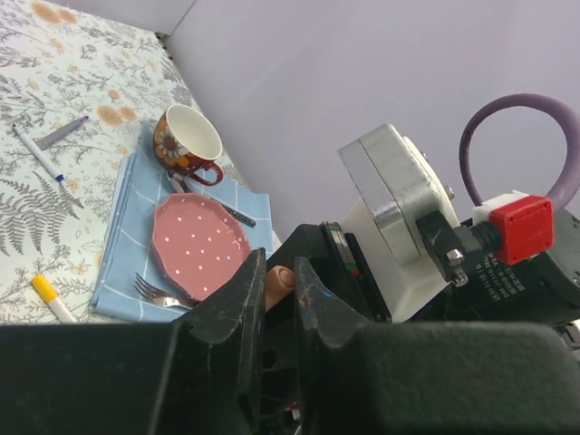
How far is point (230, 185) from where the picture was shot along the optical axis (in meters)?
0.729

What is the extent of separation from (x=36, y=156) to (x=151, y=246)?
0.593 feet

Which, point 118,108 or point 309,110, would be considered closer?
point 118,108

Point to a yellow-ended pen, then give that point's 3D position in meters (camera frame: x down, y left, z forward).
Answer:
(50, 299), at (0.084, 0.247, 0.373)

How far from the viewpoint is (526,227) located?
0.111 meters

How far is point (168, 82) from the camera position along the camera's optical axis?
0.745 m

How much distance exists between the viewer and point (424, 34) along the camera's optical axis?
60.5 centimetres

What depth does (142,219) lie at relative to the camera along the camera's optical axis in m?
0.517

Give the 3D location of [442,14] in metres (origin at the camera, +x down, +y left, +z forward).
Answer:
(-0.345, -0.267, 0.587)

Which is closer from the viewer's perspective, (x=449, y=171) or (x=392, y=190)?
(x=392, y=190)

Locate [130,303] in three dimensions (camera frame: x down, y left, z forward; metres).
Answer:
(0.101, 0.188, 0.436)

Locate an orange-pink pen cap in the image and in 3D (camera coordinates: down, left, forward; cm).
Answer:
[278, 281], at (2.7, 0.2, 16.1)

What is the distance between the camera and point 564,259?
15.6 centimetres

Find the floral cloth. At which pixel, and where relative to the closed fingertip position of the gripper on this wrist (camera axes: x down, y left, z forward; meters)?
(54, 213), offset (-0.027, 0.277, 0.280)

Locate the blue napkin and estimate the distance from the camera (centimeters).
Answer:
[122,245], 46.4 centimeters

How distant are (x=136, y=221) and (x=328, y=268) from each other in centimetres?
41.1

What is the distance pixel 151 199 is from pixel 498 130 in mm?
574

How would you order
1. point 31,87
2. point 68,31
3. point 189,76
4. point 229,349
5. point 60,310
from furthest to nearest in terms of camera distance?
point 189,76 > point 68,31 > point 31,87 > point 60,310 > point 229,349

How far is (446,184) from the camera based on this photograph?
637mm

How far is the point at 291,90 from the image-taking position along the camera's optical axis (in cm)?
73.7

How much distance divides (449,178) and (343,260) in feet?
1.808
